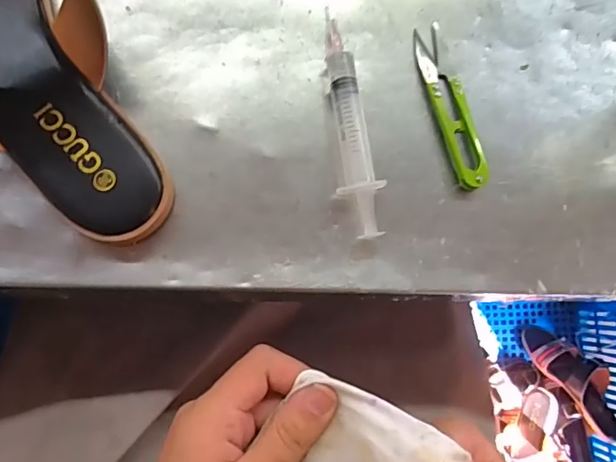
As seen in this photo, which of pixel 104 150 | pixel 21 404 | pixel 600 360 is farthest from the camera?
pixel 600 360

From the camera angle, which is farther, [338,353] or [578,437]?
[578,437]

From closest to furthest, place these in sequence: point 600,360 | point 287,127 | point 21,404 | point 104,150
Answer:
point 104,150, point 287,127, point 21,404, point 600,360

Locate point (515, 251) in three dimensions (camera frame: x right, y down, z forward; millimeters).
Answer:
(124, 12, 288)

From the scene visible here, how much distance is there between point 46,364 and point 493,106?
0.367 meters

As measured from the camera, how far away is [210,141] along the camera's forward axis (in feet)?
0.901

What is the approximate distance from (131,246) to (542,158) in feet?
0.815

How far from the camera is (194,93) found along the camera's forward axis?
27.8 cm

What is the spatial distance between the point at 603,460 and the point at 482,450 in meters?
1.009

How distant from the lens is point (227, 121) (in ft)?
0.910

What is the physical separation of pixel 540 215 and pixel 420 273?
0.084 meters

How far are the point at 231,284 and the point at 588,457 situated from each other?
1.068 metres

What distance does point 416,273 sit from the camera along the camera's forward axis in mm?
279

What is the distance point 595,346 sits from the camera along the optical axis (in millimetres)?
1015

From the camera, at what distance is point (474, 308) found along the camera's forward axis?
1046 millimetres

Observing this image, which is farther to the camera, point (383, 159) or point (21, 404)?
point (21, 404)

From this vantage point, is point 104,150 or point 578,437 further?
point 578,437

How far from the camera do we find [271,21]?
287mm

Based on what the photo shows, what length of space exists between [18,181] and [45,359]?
17.2cm

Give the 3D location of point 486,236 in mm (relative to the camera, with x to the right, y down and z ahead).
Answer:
(106, 3, 287)

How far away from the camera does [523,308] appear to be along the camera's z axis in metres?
1.075

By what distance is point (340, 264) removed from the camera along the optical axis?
10.85 inches

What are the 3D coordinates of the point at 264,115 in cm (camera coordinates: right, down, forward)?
(-2.5, -6.7, 28.0)
